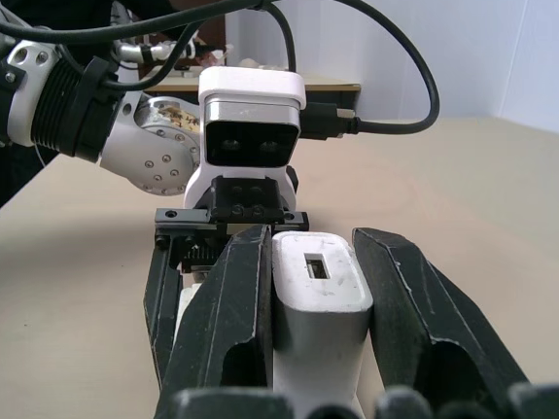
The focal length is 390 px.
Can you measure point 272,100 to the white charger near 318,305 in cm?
approx. 10.5 cm
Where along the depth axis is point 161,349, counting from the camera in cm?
approx. 14.5 cm
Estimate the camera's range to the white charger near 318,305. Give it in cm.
approx. 7.8 cm
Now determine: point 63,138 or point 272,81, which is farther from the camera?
point 63,138
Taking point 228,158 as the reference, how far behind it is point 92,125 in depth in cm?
approx. 4.7 cm
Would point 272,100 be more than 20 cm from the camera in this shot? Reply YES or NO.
NO
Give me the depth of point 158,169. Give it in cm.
approx. 25.2 cm
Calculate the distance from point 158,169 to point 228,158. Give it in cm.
approx. 8.8 cm
